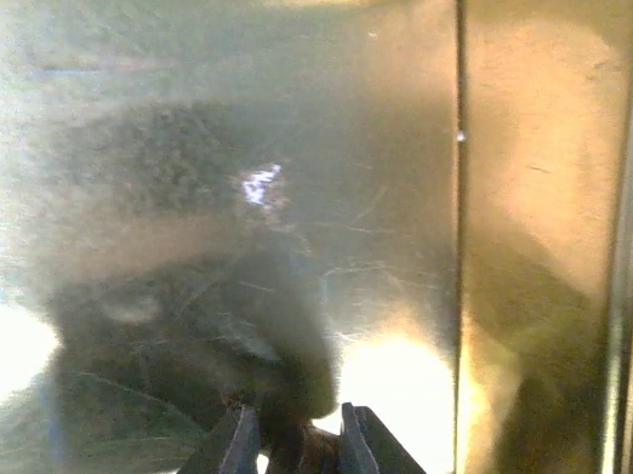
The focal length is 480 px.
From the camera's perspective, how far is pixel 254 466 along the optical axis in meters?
0.086

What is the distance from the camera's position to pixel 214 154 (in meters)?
0.085

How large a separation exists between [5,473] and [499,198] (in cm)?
10.5

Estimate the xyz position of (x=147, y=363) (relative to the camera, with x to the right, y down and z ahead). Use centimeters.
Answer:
(-3.2, 2.4, 8.6)

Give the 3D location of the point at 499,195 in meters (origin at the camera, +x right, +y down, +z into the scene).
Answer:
(0.035, -0.008, 0.093)

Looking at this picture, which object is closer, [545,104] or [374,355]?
[545,104]

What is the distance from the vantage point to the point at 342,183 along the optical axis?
0.094m

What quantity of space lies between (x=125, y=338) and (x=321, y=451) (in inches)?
1.74

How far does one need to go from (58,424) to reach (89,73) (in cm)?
6.2

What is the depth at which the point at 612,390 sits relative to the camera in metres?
0.071

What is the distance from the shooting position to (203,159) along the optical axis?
85mm

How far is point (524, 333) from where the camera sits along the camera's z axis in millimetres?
88

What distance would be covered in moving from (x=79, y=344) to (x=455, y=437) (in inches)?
3.45

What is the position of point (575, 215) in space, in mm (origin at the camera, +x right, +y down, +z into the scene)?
(40, -3, 74)

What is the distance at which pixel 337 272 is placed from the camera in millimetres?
97

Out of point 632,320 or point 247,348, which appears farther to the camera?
point 247,348

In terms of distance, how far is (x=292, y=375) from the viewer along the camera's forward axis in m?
0.097

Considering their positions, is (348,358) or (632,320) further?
(348,358)

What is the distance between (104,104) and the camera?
7.8cm

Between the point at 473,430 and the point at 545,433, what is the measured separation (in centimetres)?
2.5

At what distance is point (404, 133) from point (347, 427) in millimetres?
57
